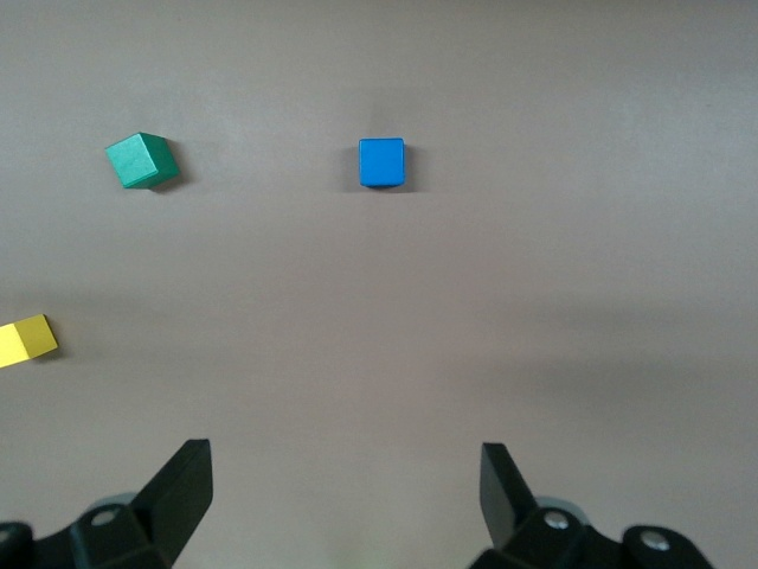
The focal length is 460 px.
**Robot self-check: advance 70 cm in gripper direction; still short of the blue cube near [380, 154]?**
no

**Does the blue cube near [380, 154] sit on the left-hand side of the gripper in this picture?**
no

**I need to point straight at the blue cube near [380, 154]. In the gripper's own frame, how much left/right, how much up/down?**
right by 1.3 cm, then up by 16.3 cm

